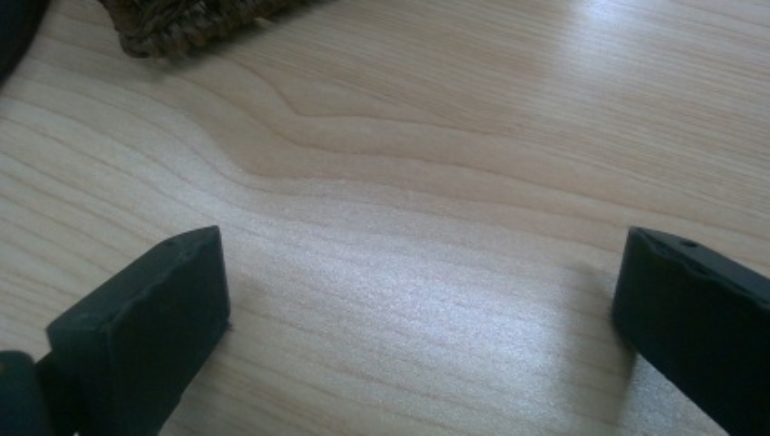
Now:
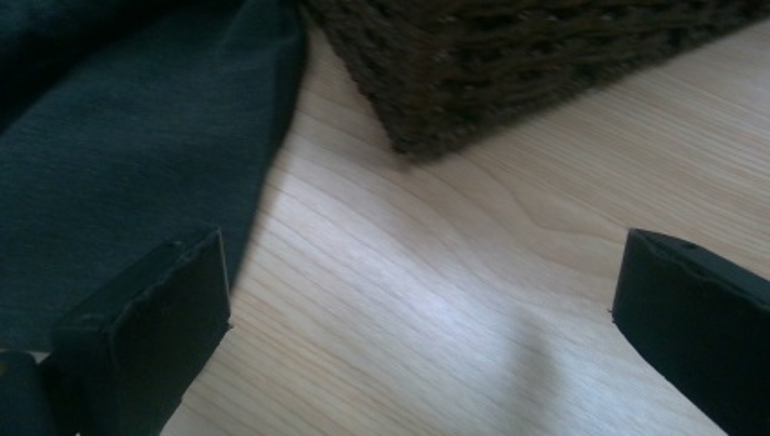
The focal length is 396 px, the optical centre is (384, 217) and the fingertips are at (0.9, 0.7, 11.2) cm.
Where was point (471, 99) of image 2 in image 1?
out of view
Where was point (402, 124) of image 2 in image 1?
[115, 15]
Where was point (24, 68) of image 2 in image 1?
out of view
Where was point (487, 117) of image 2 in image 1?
[231, 4]
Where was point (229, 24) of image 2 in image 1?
out of view
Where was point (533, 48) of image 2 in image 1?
out of view
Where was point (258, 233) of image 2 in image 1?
out of view
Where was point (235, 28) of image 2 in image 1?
out of view
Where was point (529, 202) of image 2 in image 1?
[292, 93]
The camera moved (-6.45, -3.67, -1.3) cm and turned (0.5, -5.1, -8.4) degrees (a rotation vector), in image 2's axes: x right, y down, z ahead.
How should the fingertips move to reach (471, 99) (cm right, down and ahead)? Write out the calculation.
Same point in image 1: out of view, so can't triangulate
Depth by eye ~ 13.2 cm
Right of the camera = (x - centre x) * depth / focal length = (471 - 384) * 13.2 / 396 = 2.9 cm
Down from the camera = (y - centre y) * depth / focal length = (99 - 217) * 13.2 / 396 = -3.9 cm
Offset = (right, down, depth) - fingertips = (2.9, -3.9, 13.2) - (0.9, 0.7, 11.2) = (2.0, -4.6, 2.0) cm
Between the fingers? no
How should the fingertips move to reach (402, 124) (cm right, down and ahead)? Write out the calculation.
Same point in image 1: (115, 15)
Lens distortion: small
Without the rotation = (115, 15) rotated by (-0.5, 5.1, 8.4) degrees = (194, -3)
Shift in x = 194 - 402 = -208 px
Pixels from centre = 194 - 384 = -190 px
Depth = (focal length * move right - pixels from centre * move ahead) / shift = (396 * (-6.45) - (-190) * (-1.3)) / (-208) = (-2554.2 - 247) / (-208) = -2801.2 / (-208) = 13.5 cm
Right of the camera = (x - centre x) * depth / focal length = (402 - 384) * 13.5 / 396 = 0.6 cm
Down from the camera = (y - centre y) * depth / focal length = (124 - 217) * 13.5 / 396 = -3.2 cm
Offset = (right, down, depth) - fingertips = (0.6, -3.2, 13.5) - (0.9, 0.7, 11.2) = (-0.3, -3.9, 2.3) cm
Between the fingers? no
